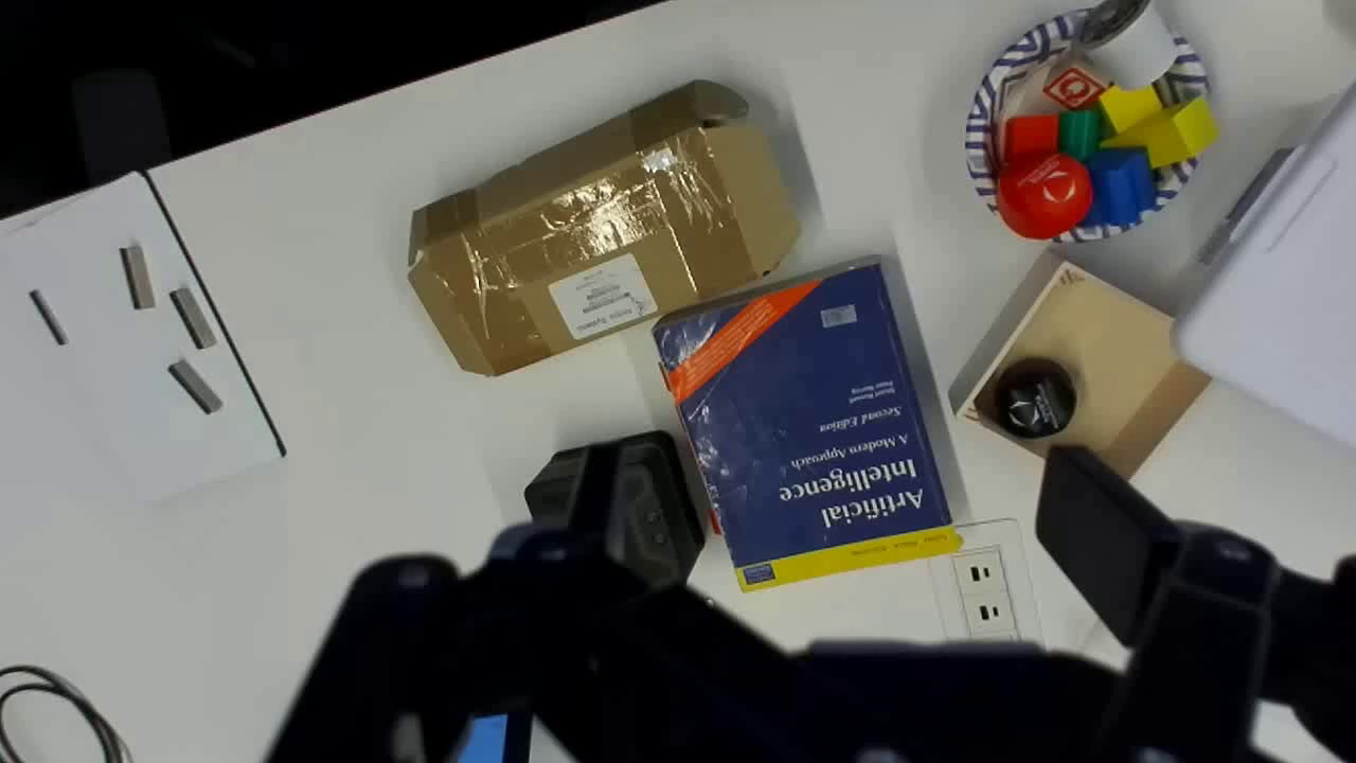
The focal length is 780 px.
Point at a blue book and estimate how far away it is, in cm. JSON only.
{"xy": [806, 413], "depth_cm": 60.9}
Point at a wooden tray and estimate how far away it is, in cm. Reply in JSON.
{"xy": [1111, 359], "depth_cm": 58.9}
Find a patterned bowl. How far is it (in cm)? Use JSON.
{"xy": [985, 138], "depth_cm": 53.6}
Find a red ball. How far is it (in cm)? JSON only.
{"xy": [1046, 195], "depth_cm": 50.1}
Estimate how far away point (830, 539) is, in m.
0.631
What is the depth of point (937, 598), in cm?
66.8
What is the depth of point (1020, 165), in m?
0.508
